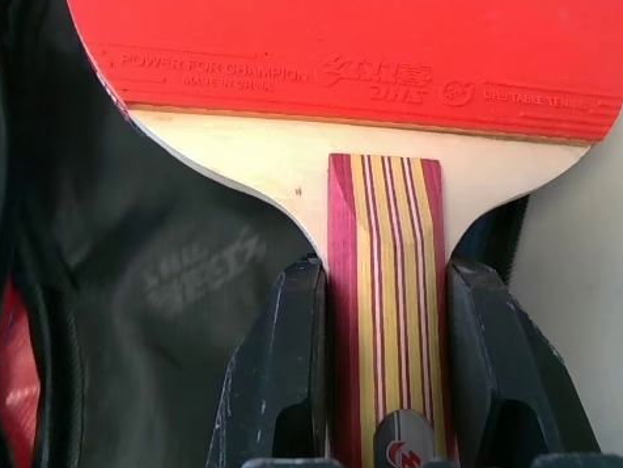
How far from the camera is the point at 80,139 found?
6.43 inches

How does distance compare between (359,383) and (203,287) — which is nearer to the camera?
(359,383)

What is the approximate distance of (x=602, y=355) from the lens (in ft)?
0.423

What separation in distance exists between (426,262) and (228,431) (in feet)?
0.168

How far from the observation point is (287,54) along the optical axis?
0.114 m

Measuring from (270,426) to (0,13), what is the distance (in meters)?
0.176

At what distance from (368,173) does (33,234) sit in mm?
107

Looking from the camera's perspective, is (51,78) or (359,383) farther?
(51,78)

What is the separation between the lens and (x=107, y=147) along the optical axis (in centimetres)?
16.2

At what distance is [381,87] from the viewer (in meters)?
0.116

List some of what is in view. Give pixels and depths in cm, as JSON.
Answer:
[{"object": "ping-pong paddle", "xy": [350, 19], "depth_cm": 11.6}]

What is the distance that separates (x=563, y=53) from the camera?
0.394ft

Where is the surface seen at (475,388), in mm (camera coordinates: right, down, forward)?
(28, 26, 84)

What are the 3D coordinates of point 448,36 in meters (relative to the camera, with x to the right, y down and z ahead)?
(0.032, -0.046, 0.118)

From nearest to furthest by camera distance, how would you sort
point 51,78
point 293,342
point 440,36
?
point 293,342 → point 440,36 → point 51,78

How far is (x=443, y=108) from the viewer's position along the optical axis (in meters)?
0.116

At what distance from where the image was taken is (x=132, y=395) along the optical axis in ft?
0.464

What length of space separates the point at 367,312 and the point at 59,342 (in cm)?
9.6
